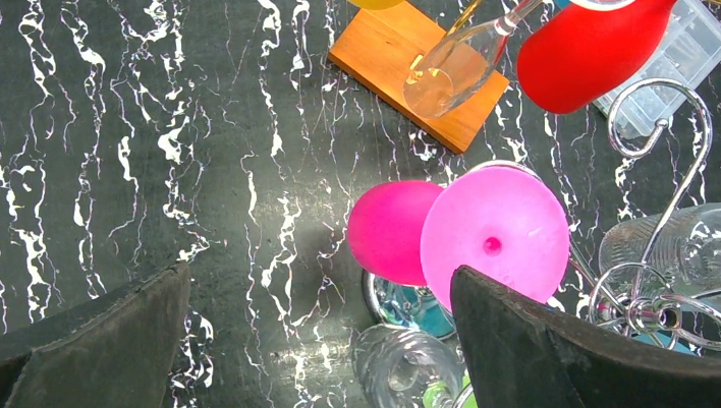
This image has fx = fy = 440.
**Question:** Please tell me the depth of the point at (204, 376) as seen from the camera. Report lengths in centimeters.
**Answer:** The depth is 48.3 cm.

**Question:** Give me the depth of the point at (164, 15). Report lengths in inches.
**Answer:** It's roughly 20.7 in from the lens.

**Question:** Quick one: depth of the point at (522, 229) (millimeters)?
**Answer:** I'd estimate 217 mm.

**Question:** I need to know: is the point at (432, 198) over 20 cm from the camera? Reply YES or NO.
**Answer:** YES

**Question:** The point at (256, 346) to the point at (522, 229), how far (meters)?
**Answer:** roughly 0.381 m

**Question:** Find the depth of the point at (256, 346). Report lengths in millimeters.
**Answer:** Looks like 501 mm.

